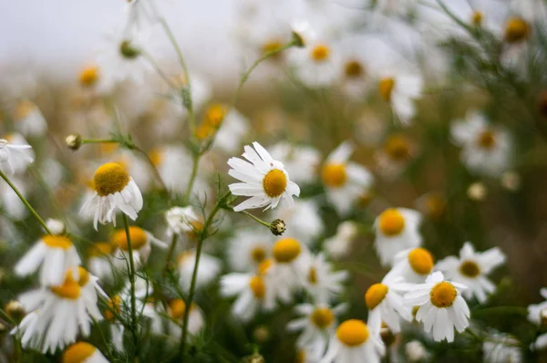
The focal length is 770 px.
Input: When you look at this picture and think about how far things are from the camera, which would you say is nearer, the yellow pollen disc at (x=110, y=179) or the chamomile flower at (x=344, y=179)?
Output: That's the yellow pollen disc.
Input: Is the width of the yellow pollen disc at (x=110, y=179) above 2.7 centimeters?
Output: no
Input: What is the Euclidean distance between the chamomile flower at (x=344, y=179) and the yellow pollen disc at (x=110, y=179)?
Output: Roughly 15.3 centimeters.
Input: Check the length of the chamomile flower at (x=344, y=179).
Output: 3.5 centimeters, roughly.
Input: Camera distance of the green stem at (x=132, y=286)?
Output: Estimated at 25.4 centimeters.
